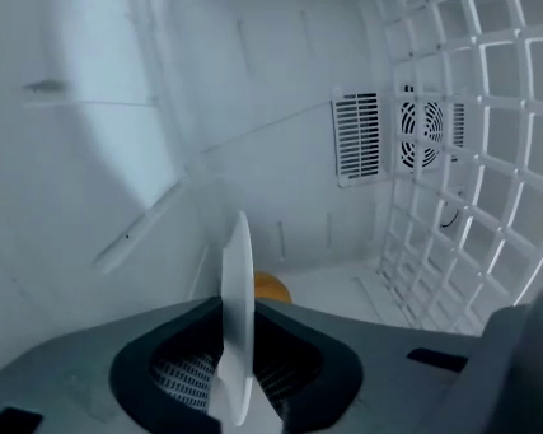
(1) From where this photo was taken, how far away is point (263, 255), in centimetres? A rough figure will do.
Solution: 24 centimetres
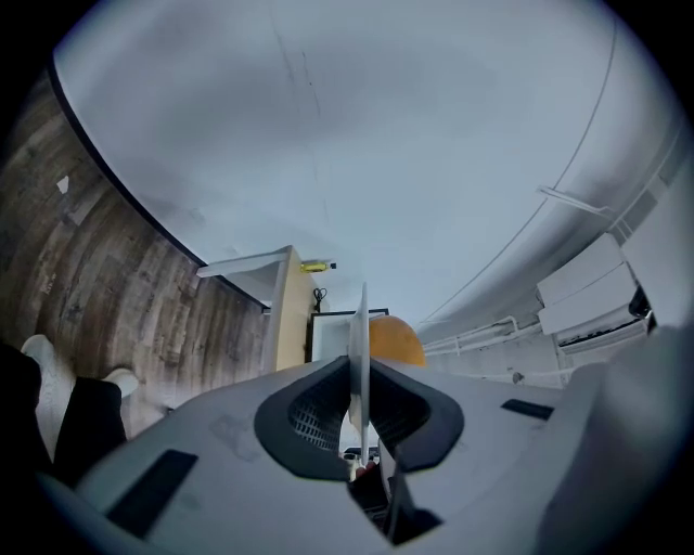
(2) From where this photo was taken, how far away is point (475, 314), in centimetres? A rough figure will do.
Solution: 235 centimetres
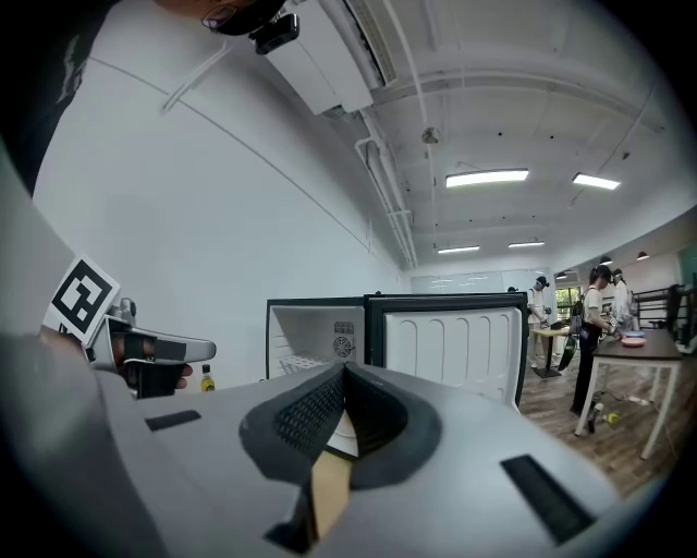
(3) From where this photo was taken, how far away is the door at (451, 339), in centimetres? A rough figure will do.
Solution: 29 centimetres
